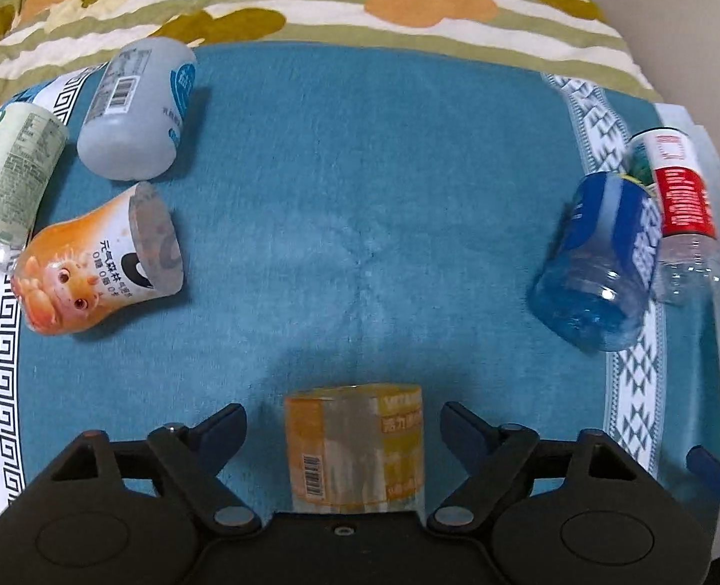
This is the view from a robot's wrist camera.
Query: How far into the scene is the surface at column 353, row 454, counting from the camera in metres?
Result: 0.124
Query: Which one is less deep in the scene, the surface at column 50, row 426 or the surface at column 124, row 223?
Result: surface at column 124, row 223
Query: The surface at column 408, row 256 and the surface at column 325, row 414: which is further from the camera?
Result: surface at column 408, row 256
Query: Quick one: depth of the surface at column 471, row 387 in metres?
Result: 0.194
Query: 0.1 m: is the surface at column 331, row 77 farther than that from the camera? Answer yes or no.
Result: Yes.
